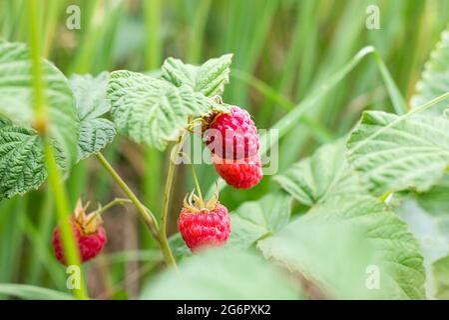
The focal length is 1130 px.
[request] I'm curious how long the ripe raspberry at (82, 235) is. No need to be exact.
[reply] Best guess, 2 cm.
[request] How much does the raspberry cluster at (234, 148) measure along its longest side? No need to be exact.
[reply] 2 cm end to end.
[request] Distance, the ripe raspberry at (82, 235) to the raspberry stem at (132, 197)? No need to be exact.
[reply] They're about 5 cm apart.
